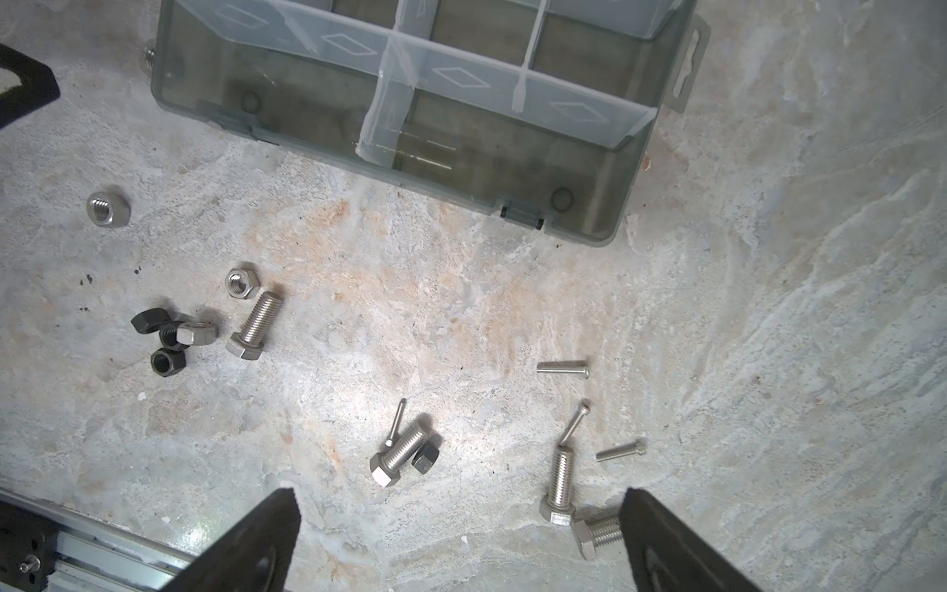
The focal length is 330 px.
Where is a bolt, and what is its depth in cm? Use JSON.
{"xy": [244, 344], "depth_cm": 25.7}
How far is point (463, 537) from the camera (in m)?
0.277
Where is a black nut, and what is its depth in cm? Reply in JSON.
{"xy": [146, 321], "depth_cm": 26.4}
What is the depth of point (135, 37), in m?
0.256
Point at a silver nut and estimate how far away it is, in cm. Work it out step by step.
Location: (106, 206)
Edge pixels: (87, 209), (129, 209)
Size in pixels = 129 − 87 = 42 px
Actual size ≈ 3.4 cm
Distance from the camera = focal length × actual size / size in pixels = 330 × 3.4 / 42 = 26.7 cm
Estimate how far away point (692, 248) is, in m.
0.230
